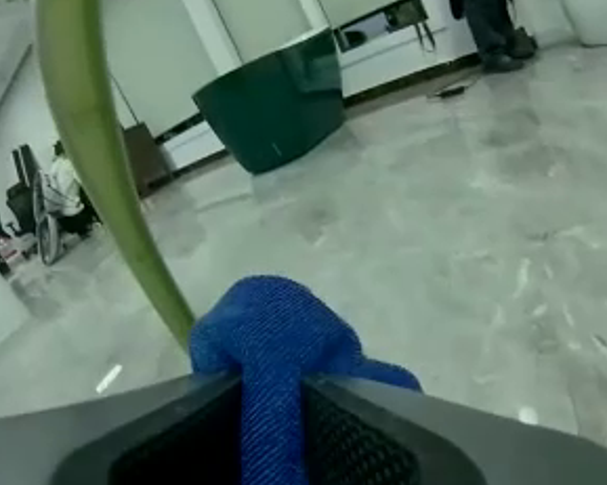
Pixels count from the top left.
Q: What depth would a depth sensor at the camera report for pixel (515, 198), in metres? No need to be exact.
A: 0.5 m
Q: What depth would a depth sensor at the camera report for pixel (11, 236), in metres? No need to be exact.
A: 3.6 m
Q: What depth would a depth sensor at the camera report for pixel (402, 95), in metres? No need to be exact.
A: 1.9 m
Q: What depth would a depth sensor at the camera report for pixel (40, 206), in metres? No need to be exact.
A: 2.2 m
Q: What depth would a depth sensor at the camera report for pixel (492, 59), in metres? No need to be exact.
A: 1.4 m
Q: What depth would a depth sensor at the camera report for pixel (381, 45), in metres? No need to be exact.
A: 2.1 m
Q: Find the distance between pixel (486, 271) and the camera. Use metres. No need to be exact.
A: 0.4 m
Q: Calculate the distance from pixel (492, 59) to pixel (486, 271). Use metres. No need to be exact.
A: 1.6 m
